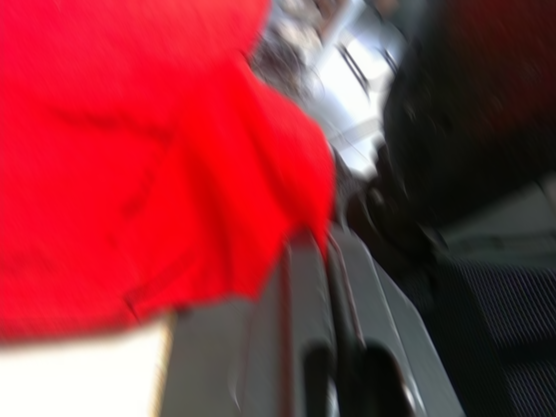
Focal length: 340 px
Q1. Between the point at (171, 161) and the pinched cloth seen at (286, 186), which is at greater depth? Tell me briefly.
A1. It would be the point at (171, 161).

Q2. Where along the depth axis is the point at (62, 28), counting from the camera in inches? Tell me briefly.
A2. Close to 6.7 inches.

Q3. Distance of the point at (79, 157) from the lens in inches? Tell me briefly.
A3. It's roughly 5.9 inches from the lens.

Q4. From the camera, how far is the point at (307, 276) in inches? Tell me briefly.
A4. 2.7 inches, roughly.

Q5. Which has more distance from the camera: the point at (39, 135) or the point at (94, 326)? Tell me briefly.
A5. The point at (39, 135) lies farther out.

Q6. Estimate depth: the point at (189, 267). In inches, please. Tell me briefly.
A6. About 5.5 inches from the camera.

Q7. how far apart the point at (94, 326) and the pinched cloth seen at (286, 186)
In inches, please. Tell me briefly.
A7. Best guess: 3.4 inches.

